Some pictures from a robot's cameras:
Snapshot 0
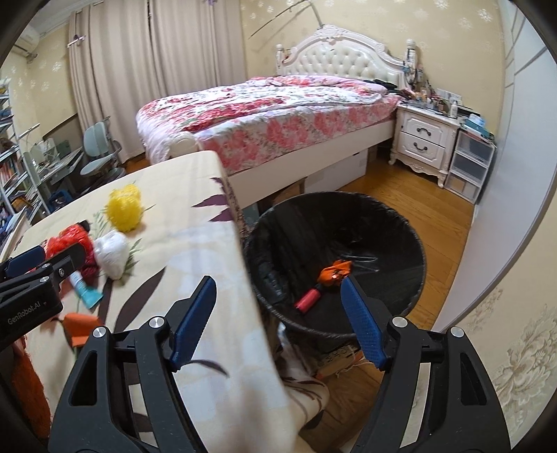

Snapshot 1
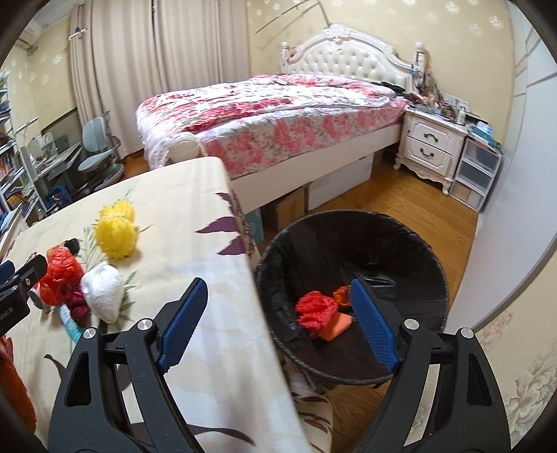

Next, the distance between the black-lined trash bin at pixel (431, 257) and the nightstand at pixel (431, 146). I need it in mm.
approx. 1488 mm
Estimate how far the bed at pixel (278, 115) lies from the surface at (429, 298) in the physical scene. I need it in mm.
approx. 752 mm
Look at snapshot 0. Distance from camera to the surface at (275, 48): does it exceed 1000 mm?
yes
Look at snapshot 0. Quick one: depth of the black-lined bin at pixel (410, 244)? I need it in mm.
approx. 294 mm
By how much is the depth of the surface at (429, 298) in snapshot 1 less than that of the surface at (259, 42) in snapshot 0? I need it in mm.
2184 mm
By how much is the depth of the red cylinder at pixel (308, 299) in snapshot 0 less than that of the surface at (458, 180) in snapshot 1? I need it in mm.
860 mm
